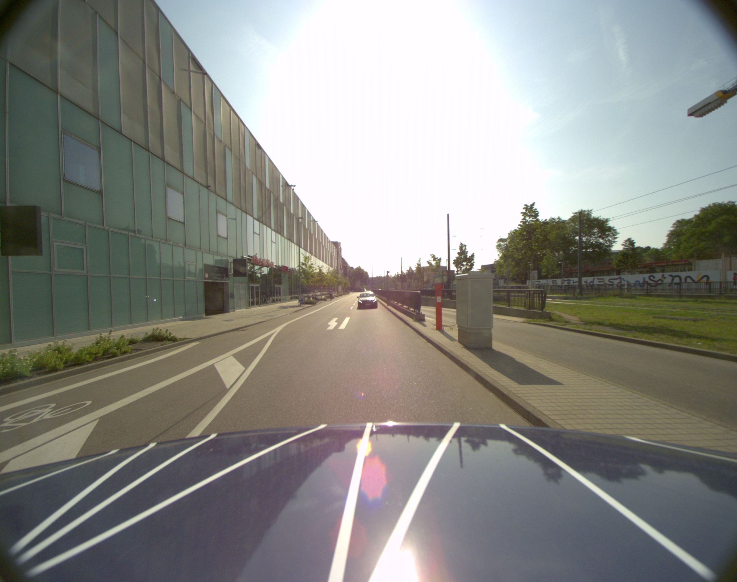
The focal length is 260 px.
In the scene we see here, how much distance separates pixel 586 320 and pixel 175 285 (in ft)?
68.8

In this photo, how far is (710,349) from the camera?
579 cm

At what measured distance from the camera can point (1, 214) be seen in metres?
7.75

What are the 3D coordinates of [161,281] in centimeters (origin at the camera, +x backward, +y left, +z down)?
(-1417, 1144, -67)

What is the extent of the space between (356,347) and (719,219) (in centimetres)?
11398

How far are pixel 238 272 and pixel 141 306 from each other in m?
8.87

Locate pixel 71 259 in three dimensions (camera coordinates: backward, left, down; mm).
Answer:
(-9872, 11399, -1319)

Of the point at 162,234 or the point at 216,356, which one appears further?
the point at 162,234

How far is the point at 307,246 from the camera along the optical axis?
4919cm

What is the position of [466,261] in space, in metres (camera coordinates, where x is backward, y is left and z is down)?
(-23.62, -8.84, -2.99)

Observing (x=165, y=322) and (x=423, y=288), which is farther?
(x=423, y=288)

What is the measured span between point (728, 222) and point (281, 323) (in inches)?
4479

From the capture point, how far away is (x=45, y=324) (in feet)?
29.8

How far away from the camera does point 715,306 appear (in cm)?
1414

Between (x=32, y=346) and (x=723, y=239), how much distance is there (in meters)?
133

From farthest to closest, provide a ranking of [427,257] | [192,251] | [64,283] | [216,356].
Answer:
[427,257], [192,251], [64,283], [216,356]

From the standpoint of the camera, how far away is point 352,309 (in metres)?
23.5

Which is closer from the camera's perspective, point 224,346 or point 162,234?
point 224,346

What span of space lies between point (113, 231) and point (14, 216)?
3.88 meters

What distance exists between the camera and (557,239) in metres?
70.8

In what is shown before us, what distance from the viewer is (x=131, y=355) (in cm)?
758

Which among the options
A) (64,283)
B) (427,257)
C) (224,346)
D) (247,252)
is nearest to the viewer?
(224,346)

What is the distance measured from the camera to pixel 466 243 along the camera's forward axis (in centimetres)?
2431
